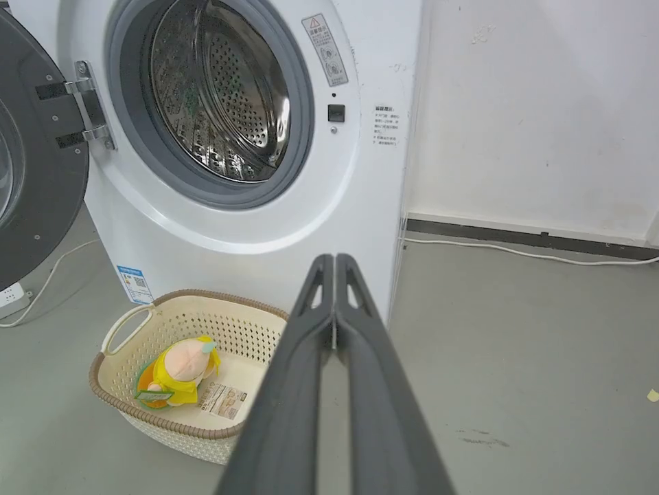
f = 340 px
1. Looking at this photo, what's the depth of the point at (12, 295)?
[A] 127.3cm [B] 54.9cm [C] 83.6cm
[C]
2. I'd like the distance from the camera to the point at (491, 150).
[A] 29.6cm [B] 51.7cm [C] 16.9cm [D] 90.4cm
[D]
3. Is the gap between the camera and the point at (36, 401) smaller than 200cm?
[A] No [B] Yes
[B]
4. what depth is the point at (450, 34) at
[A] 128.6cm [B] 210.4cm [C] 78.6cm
[C]
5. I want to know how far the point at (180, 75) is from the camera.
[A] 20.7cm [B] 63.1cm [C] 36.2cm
[B]
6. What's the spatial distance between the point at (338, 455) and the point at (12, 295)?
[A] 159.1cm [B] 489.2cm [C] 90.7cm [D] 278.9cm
[C]
